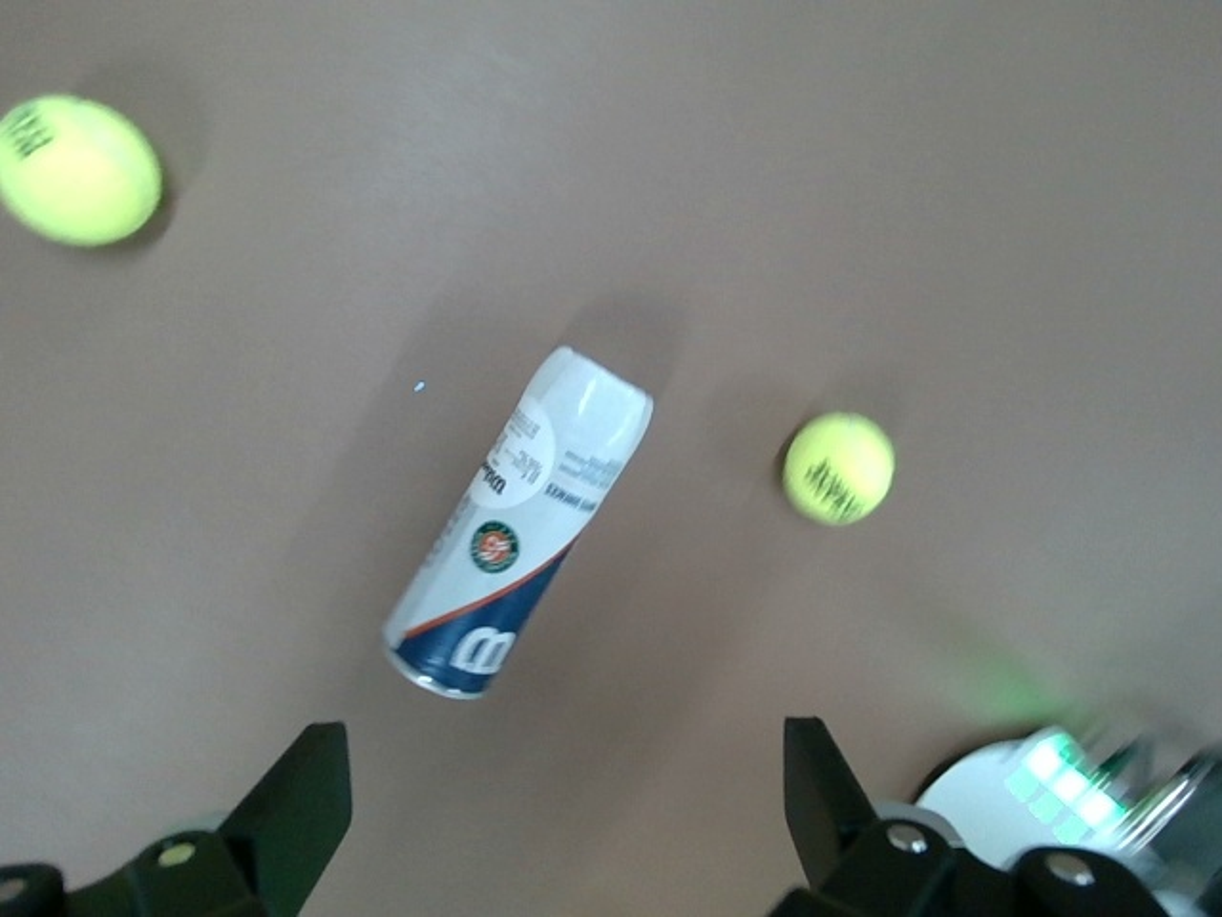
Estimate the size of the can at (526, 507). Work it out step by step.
Physical size: about 21.0 cm
Opposite edges: (421, 684), (609, 371)
Apparent size = sqrt((609 - 421)^2 + (684 - 371)^2) = 365 px
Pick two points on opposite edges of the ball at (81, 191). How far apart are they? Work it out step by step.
Physical size: about 6.9 cm
Opposite edges: (81, 100), (81, 245)
Apparent size = 245 - 100 = 145 px
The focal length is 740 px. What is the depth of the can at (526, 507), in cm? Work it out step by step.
Distance from the camera = focal length * physical size / apparent size = 740 * 21.0 / 365 = 42.6 cm
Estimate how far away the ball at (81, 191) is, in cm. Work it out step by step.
Distance from the camera = focal length * physical size / apparent size = 740 * 6.9 / 145 = 35.2 cm
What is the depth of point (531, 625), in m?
0.514
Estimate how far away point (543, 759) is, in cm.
54.2
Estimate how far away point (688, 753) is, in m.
0.565
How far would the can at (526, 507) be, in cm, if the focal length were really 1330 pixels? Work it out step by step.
Distance from the camera = focal length * physical size / apparent size = 1330 * 21.0 / 365 = 76.5 cm
